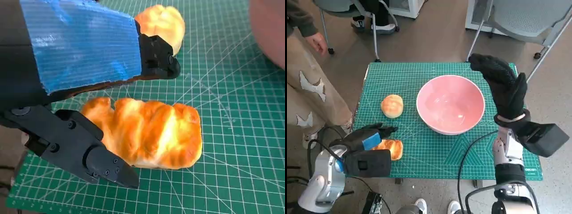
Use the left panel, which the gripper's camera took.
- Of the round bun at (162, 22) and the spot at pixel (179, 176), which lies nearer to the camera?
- The spot at pixel (179, 176)
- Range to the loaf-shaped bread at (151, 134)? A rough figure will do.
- Around 138 millimetres
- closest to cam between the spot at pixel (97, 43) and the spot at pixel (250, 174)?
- The spot at pixel (97, 43)
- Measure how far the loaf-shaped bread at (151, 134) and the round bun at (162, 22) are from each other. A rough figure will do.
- Around 141 millimetres
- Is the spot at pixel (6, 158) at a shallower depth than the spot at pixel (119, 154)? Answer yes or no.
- No
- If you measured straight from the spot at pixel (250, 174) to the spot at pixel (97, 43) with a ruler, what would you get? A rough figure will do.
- Around 162 millimetres
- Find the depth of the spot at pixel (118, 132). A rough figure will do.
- Around 143 millimetres
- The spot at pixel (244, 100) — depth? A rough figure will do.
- Around 188 millimetres
